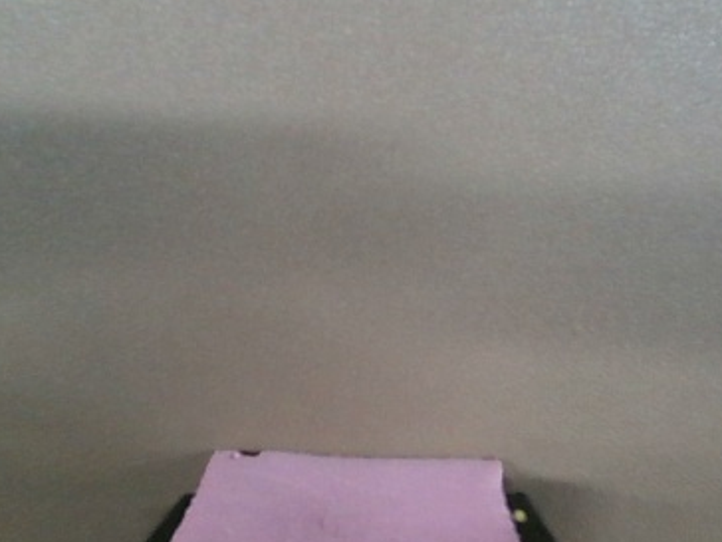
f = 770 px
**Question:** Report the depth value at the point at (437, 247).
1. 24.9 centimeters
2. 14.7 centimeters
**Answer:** 2.

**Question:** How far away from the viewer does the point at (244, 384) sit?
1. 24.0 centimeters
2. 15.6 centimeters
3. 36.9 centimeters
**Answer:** 2.

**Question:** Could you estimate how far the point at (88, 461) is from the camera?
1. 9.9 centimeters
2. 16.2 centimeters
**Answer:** 2.

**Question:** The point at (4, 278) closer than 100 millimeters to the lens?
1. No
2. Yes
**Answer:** 1.

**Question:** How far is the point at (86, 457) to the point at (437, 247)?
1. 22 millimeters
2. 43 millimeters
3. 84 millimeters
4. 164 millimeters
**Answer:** 3.

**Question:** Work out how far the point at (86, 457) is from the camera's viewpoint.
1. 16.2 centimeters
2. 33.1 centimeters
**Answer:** 1.

